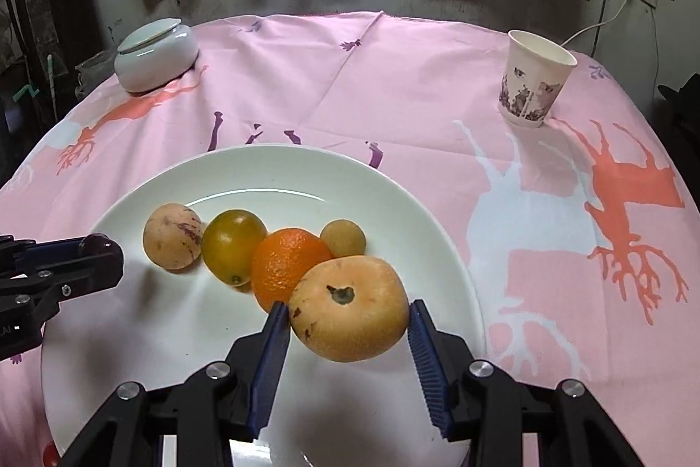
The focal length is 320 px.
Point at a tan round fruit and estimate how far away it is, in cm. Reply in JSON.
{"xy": [350, 307], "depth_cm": 11.1}
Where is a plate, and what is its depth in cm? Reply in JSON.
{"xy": [277, 164], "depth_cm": 20.9}
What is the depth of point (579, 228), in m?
0.19
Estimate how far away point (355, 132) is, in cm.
27.4
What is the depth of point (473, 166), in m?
0.24
